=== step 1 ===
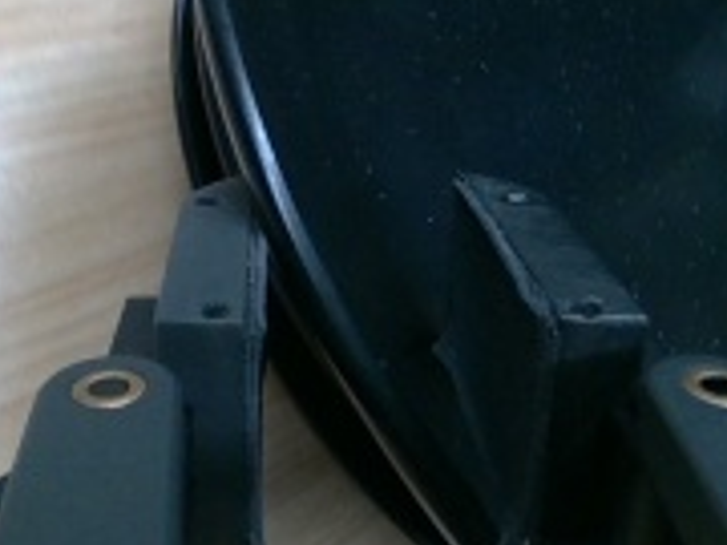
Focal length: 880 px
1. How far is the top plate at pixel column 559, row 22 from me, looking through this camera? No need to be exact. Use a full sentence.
The camera sees the top plate at pixel column 559, row 22 at a depth of 202 mm.
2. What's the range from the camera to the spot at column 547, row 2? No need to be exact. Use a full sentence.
As far as I can tell, the spot at column 547, row 2 is 202 mm from the camera.
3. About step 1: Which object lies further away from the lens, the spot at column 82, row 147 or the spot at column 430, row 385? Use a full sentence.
Looking at the spot at column 82, row 147 and the spot at column 430, row 385, the one further back is the spot at column 82, row 147.
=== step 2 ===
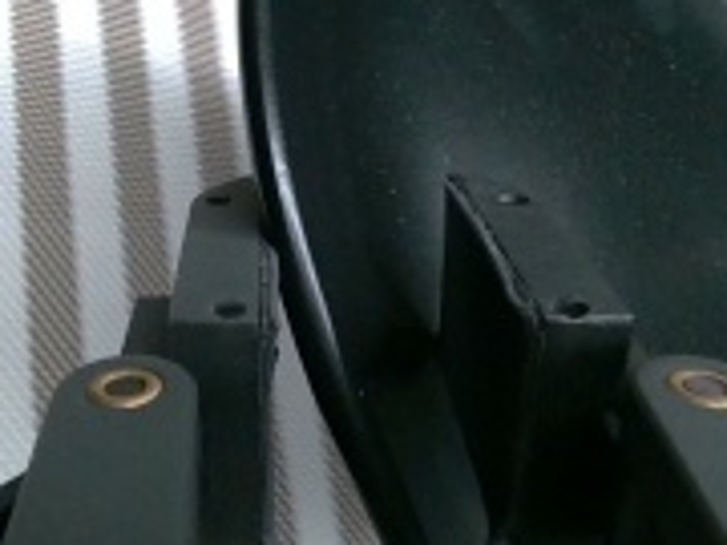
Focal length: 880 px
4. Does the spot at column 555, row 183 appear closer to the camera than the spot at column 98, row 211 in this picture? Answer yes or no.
Yes
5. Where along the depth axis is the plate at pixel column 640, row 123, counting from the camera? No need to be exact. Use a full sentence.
Measured from the camera, the plate at pixel column 640, row 123 is 186 mm away.
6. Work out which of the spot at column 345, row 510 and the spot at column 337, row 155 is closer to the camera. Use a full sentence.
Comparing how far the spot at column 345, row 510 and the spot at column 337, row 155 are from the camera, the nearer is the spot at column 337, row 155.
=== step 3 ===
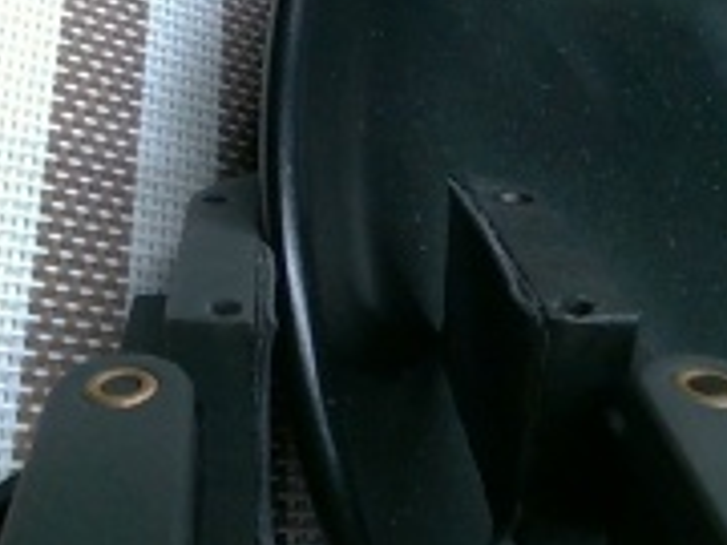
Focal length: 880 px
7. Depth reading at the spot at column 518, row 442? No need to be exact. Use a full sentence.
The distance between the lens and the spot at column 518, row 442 is 80 mm.
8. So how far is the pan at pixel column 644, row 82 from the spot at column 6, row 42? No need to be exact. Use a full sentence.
The actual distance between the pan at pixel column 644, row 82 and the spot at column 6, row 42 is close to 128 mm.
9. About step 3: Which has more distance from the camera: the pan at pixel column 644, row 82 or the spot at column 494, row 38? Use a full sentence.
Of the two, the spot at column 494, row 38 and the pan at pixel column 644, row 82, the farther is the pan at pixel column 644, row 82.
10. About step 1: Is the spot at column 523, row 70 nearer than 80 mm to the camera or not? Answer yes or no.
No
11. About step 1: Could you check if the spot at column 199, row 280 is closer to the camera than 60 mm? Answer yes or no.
No
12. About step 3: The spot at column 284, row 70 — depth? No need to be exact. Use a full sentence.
The depth of the spot at column 284, row 70 is 85 mm.
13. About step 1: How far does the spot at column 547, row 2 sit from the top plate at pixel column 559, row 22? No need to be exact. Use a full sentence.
Measured in 3D, the distance from the top plate at pixel column 559, row 22 to the spot at column 547, row 2 is 5 mm.
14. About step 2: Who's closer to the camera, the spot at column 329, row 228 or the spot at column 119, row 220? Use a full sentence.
From the camera's viewpoint, the closer of the spot at column 329, row 228 and the spot at column 119, row 220 is the spot at column 329, row 228.
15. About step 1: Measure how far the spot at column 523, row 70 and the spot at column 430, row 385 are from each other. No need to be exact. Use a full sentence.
The real-world distance between the spot at column 523, row 70 and the spot at column 430, row 385 is approximately 107 mm.
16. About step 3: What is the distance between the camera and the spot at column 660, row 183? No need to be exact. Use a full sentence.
The photo places the spot at column 660, row 183 at a depth of 177 mm.
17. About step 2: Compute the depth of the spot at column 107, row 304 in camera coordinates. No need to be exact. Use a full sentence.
In camera coordinates, the spot at column 107, row 304 has a depth of 187 mm.
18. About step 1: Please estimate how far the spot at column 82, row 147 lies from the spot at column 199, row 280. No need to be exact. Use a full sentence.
Measured in 3D, the distance from the spot at column 82, row 147 to the spot at column 199, row 280 is 97 mm.
